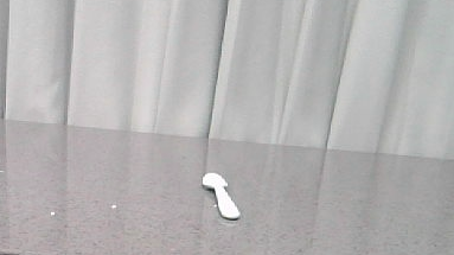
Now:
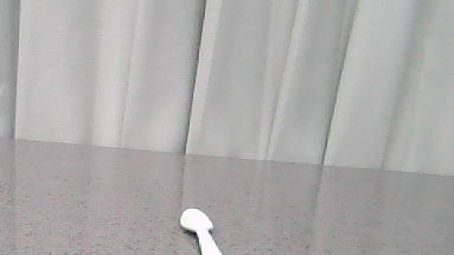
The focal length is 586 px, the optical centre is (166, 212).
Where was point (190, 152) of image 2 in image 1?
[212, 137]
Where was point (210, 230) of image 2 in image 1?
[225, 187]
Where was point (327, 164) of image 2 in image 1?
[329, 148]
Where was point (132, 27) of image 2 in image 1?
[165, 33]
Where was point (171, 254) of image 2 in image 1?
[195, 202]
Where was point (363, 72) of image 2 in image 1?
[359, 70]
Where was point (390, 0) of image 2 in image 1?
[382, 9]
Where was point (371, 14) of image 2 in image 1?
[366, 21]
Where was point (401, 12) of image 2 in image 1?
[391, 19]
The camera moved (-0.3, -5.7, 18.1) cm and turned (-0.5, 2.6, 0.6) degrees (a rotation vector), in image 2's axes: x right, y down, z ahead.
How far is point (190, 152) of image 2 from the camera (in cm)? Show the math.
In image 1: (212, 137)
Lens distortion: small
Corrected for the turn = (212, 137) rotated by (0.5, -2.6, -0.6) degrees = (185, 132)
Parallax in y = 132 - 152 = -20 px
Pixels from centre = 132 - 212 = -80 px
Depth = (focal length * move down - pixels from centre * move ahead) / parallax = (586 * (-5.7) - (-80) * 18.1) / (-20) = (-3340.2 - (-1448)) / (-20) = -1892.2 / (-20) = 94.6 cm
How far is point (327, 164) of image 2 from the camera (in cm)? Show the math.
In image 1: (329, 148)
Lens distortion: small
Corrected for the turn = (329, 148) rotated by (0.5, -2.6, -0.6) degrees = (300, 142)
Parallax in x = 300 - 327 = -27 px
Pixels from centre = 300 - 166 = 134 px
Depth = (focal length * move right - pixels from centre * move ahead) / parallax = (586 * (-0.3) - 134 * 18.1) / (-27) = (-175.8 - 2425.4) / (-27) = -2601.2 / (-27) = 96.3 cm
